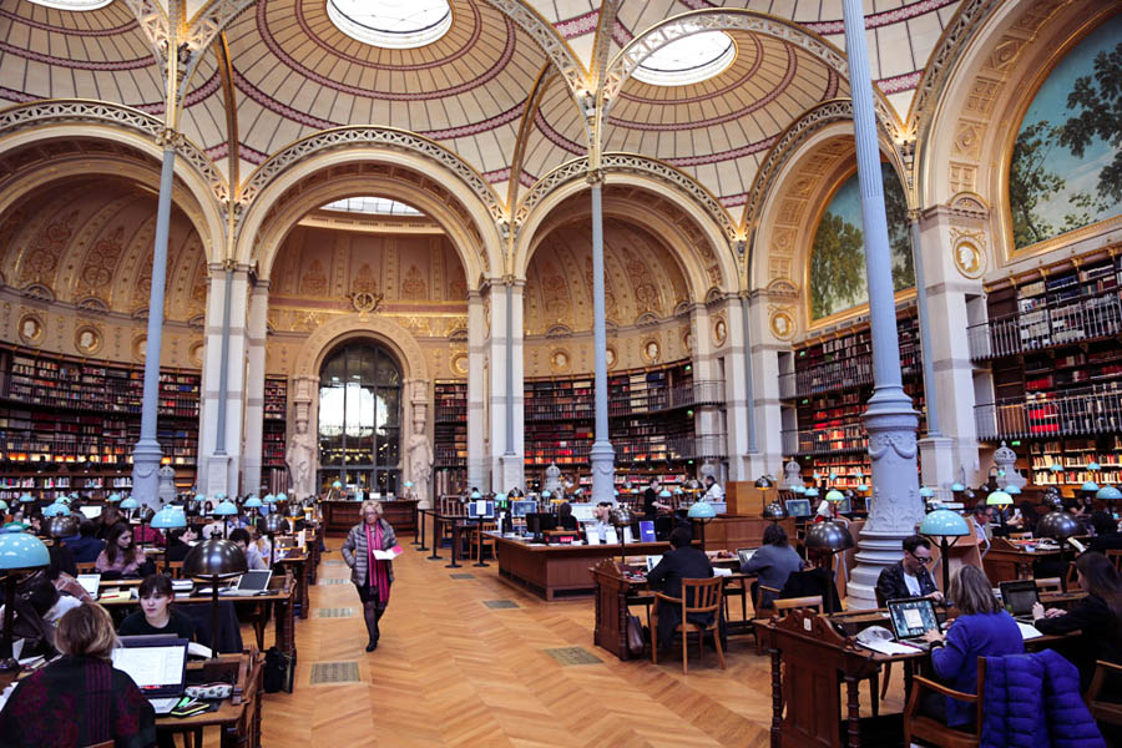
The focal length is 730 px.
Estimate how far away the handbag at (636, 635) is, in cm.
640.2
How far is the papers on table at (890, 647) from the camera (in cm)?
364.6
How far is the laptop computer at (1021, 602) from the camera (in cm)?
419.9
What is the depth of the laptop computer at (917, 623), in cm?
385.5
